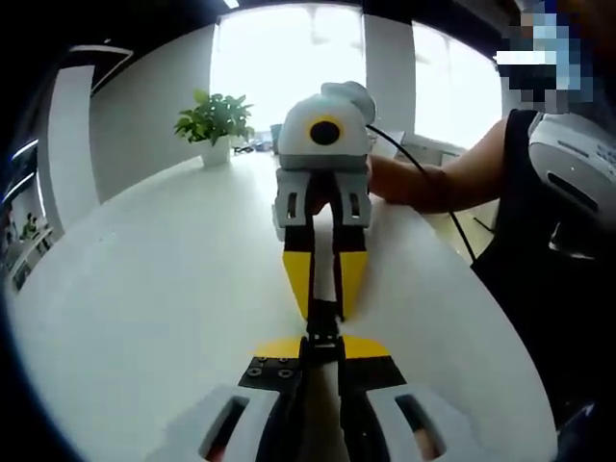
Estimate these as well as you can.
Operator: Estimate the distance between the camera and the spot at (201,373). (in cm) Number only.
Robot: 9.4
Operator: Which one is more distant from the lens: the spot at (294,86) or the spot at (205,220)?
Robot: spot at (294,86)
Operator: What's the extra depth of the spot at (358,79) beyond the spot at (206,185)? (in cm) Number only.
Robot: 125.4
